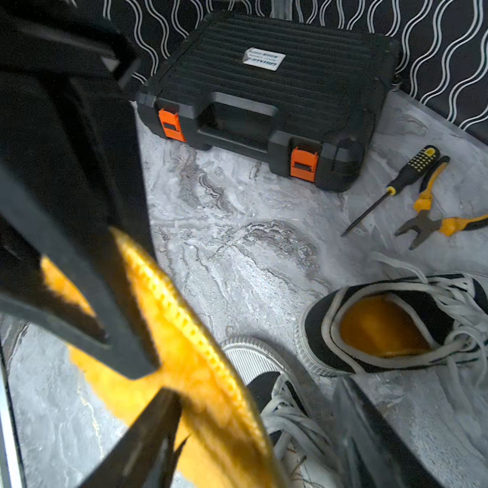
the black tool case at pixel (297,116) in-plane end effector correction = Right by 2.0 in, up by 2.4 in
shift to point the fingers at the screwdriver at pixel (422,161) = Right by 9.1 in, up by 0.2 in
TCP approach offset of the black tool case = 13.9 in
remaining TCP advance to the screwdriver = 13.3 in
